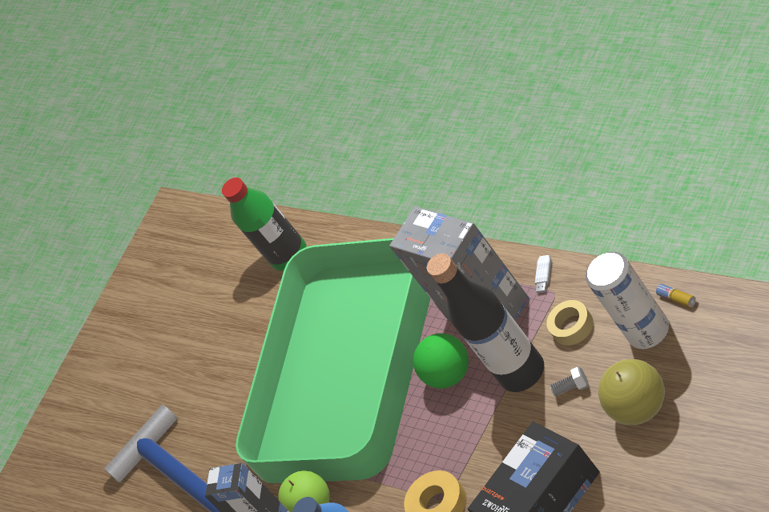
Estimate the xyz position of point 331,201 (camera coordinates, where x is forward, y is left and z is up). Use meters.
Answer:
(4.636, 0.092, 0.095)

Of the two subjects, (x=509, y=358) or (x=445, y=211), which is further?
(x=445, y=211)

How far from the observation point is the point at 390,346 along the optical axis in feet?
10.877

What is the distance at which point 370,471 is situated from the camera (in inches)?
126.22

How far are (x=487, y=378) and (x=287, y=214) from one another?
17.77 inches

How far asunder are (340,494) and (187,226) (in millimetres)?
551

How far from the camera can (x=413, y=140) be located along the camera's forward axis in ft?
15.188

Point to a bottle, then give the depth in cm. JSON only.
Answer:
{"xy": [488, 327], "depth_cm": 309.1}

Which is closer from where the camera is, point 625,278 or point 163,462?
point 625,278

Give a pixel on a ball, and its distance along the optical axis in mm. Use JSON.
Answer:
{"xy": [440, 361], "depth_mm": 3190}

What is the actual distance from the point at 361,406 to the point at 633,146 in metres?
1.245

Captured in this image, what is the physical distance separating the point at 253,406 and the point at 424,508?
29.9 centimetres

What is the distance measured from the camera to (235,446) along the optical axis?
3269 millimetres

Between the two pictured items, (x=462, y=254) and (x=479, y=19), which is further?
(x=479, y=19)

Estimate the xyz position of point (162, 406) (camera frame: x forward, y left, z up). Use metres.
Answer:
(3.404, 0.282, -0.191)

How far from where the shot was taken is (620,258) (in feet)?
10.016

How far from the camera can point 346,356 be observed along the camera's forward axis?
10.956ft

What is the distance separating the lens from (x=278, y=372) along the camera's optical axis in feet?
11.050

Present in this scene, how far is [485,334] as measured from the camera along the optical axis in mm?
3096
